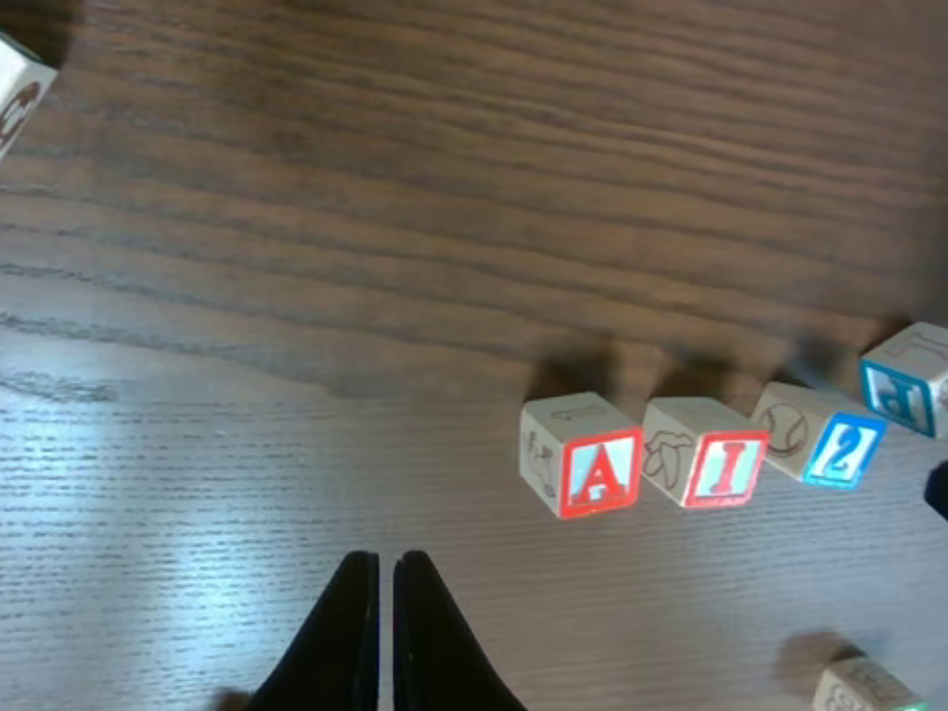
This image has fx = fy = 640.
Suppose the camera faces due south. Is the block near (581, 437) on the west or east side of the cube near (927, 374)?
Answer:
East.
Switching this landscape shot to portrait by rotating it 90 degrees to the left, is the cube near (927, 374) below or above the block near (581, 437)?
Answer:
Above.
